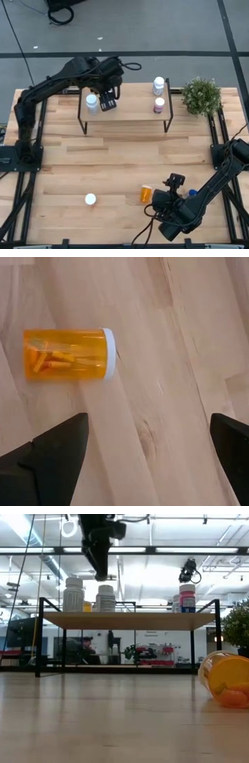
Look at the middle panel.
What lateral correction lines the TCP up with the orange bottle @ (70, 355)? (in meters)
0.059 meters left.
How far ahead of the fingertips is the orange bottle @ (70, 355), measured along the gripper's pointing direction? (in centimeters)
About 7.8 centimeters.
